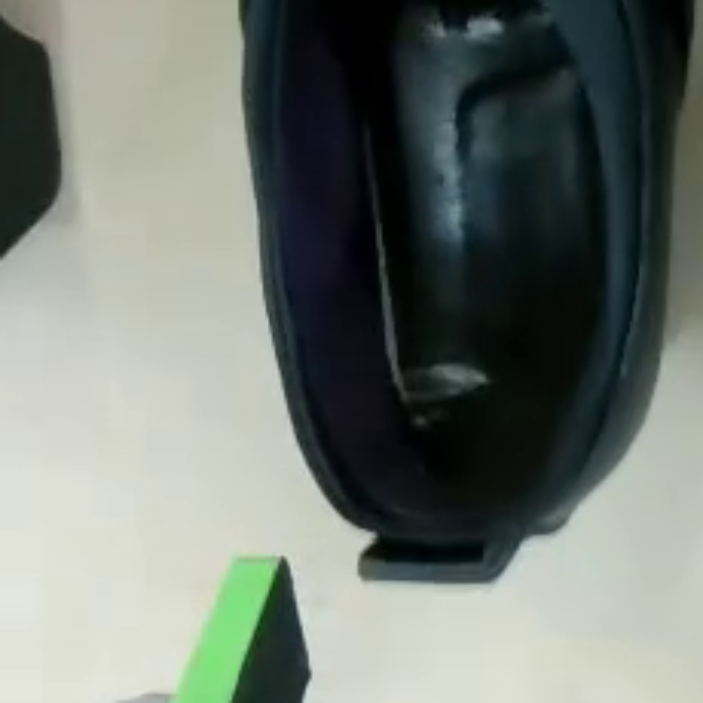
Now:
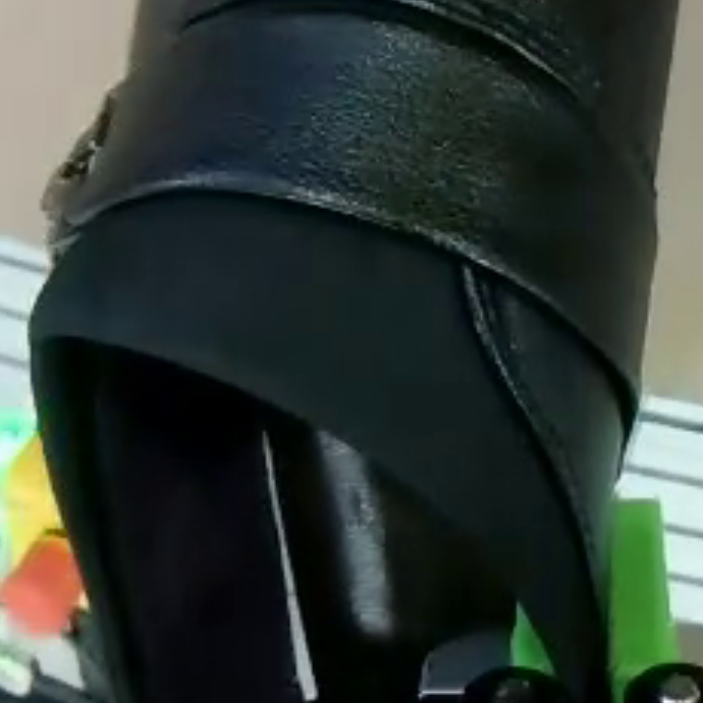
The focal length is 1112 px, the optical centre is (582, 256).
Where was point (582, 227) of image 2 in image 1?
on the gripper
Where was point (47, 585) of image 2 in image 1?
out of view
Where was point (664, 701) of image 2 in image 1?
on the gripper
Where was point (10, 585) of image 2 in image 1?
out of view
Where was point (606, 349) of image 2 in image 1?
on the gripper
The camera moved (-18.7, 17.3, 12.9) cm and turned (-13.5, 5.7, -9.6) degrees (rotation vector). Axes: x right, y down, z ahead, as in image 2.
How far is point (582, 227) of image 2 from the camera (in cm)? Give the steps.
Match in image 1: it moves with the camera, so can't triangulate
Depth: about 11.8 cm
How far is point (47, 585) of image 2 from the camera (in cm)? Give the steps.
Match in image 1: out of view, so can't triangulate
Depth: about 45.7 cm
